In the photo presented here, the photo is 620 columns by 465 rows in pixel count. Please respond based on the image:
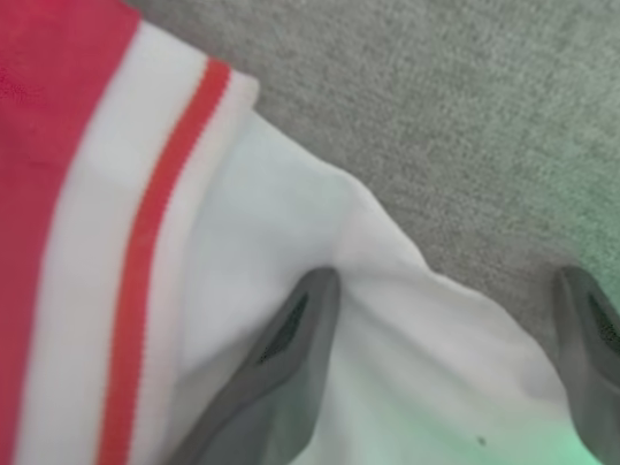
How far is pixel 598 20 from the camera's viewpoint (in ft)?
0.265

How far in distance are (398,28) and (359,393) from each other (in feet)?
0.192

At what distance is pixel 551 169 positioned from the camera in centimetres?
8.6

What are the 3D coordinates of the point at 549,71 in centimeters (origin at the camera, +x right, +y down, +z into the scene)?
(3.7, -2.5, 8.3)

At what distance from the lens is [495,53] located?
84 mm

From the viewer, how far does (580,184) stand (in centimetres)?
8.6

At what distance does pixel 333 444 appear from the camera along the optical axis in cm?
9.6

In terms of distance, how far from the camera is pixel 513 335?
3.63 inches

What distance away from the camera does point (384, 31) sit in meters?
0.086

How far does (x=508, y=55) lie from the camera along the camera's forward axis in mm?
84

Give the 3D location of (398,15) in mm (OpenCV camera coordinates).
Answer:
(13, -34, 85)

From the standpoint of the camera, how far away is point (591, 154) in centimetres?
8.5

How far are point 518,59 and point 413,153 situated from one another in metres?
0.022

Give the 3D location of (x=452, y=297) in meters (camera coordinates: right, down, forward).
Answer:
(0.023, 0.011, 0.092)
